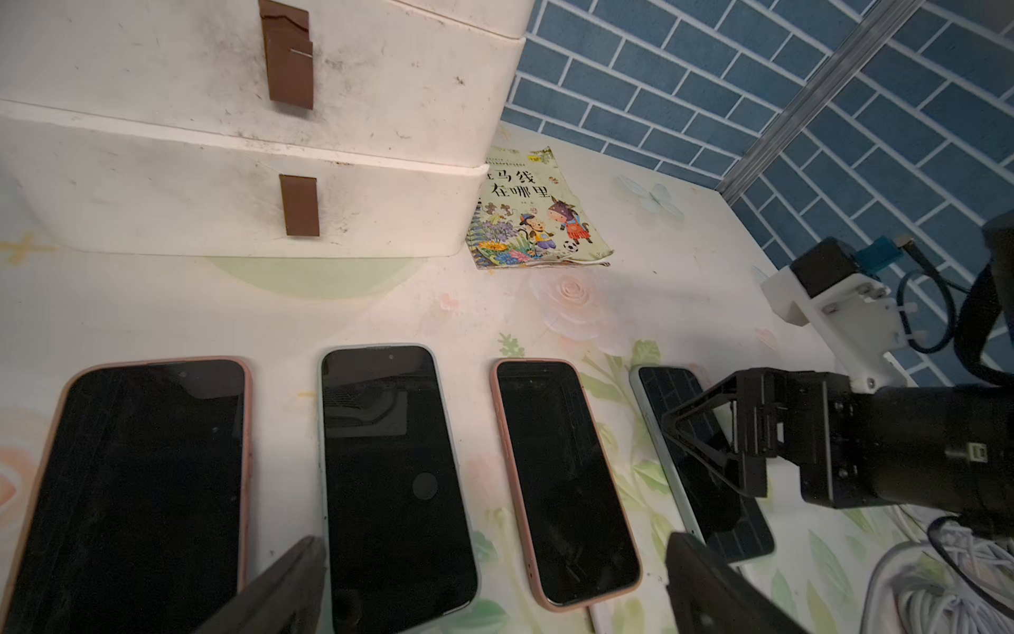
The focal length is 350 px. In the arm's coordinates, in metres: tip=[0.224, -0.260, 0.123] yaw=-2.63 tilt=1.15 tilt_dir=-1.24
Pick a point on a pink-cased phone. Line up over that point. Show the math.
Pink-cased phone: pixel (566, 483)
Going straight down, the gripper lands at: (412, 579)
Offset right in the picture: about 0.093 m
Offset up in the picture: about 0.051 m
Picture right, in the arm's axes = (cos(yaw), sin(yaw)) = (cos(-2.63), sin(-2.63)) = (-0.872, -0.490)
Picture up, in the arm's axes = (-sin(yaw), cos(yaw)) = (0.490, -0.872)
Move = offset right * picture right + offset up * picture up = 0.093 * (-0.872, -0.490) + 0.051 * (0.490, -0.872) = (-0.056, -0.090) m
Goal = tip + move = (0.224, -0.260) + (-0.056, -0.090) = (0.168, -0.350) m
Length of the move = sqrt((-0.056)^2 + (-0.090)^2) = 0.106 m
Lined up already (within 0.02 m)? 0.106 >= 0.02, so no
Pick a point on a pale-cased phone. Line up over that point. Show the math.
Pale-cased phone: pixel (393, 471)
Going straight down, the gripper lands at: (412, 579)
Offset right in the picture: about -0.017 m
Offset up in the picture: about 0.047 m
Picture right, in the arm's axes = (cos(yaw), sin(yaw)) = (cos(-2.63), sin(-2.63)) = (-0.872, -0.490)
Picture up, in the arm's axes = (-sin(yaw), cos(yaw)) = (0.490, -0.872)
Move = offset right * picture right + offset up * picture up = -0.017 * (-0.872, -0.490) + 0.047 * (0.490, -0.872) = (0.038, -0.033) m
Goal = tip + move = (0.224, -0.260) + (0.038, -0.033) = (0.262, -0.293) m
Length of the move = sqrt(0.038^2 + (-0.033)^2) = 0.050 m
Lined up already (within 0.02 m)? 0.050 >= 0.02, so no
